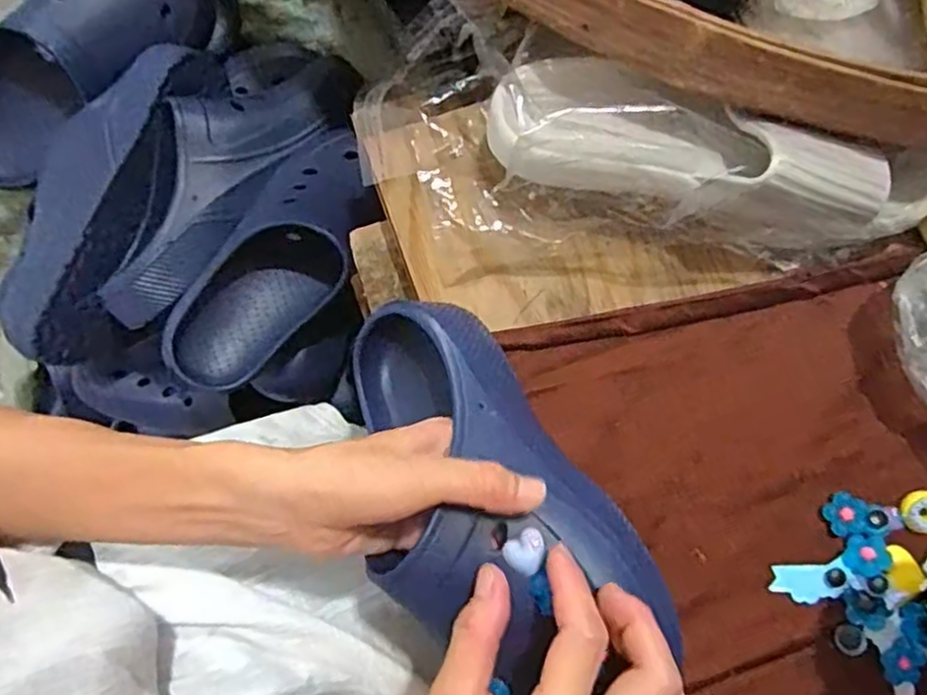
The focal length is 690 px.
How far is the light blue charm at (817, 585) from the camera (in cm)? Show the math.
Edge pixels: (768, 588), (856, 579)
Physical size ≈ 5.0 cm
Size in the image = √((856 − 768)² + (588 − 579)²) = 88 px
Depth = focal length × physical size ÷ size in the image = 690 × 5.0 ÷ 88 = 39.2 cm
